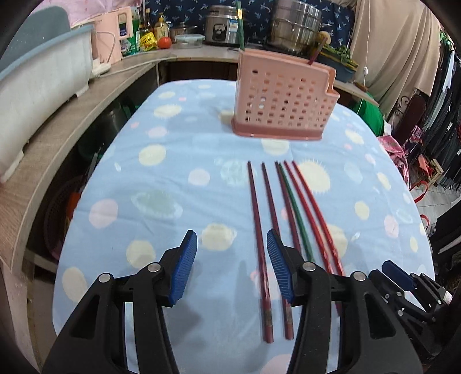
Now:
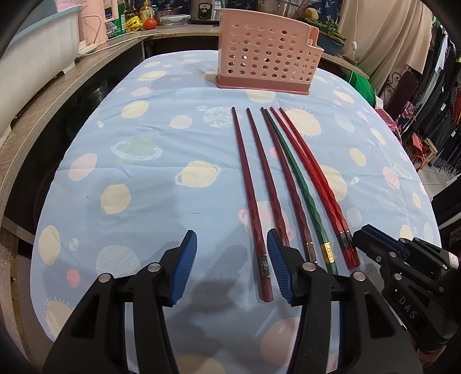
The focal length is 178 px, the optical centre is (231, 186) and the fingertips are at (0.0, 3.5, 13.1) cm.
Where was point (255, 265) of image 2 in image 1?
[261, 317]
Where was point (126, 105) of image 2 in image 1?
[143, 148]
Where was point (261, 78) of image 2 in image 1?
[277, 126]
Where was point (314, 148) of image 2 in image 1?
[322, 206]
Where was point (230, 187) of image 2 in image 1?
[244, 250]
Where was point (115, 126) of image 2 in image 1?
[133, 173]
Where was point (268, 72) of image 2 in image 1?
[284, 120]
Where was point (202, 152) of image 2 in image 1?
[220, 213]
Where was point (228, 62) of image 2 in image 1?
[245, 109]
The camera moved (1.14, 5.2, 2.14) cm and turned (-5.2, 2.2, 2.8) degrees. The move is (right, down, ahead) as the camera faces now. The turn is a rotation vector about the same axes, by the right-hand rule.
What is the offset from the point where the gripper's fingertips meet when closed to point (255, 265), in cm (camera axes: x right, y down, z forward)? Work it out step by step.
Same point in image 1: (261, 317)
Lens distortion: too large to triangulate
Estimated depth ≈ 13.2 cm
Right of the camera ≈ 2.0 cm
Down from the camera ≈ 6.4 cm
From the fingertips = (right, down, depth) − fingertips = (2.0, 6.4, 13.2) − (0.0, 3.5, 13.1) = (2.0, 2.9, 0.1) cm
Is that point where the fingertips would close? no
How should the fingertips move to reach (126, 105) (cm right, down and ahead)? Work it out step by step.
Same point in image 1: (143, 148)
Lens distortion: too large to triangulate
Estimated depth ≈ 23.1 cm
Right of the camera ≈ -17.0 cm
Down from the camera ≈ -13.3 cm
From the fingertips = (right, down, depth) − fingertips = (-17.0, -13.3, 23.1) − (0.0, 3.5, 13.1) = (-17.0, -16.8, 10.0) cm
Is that point where the fingertips would close? no
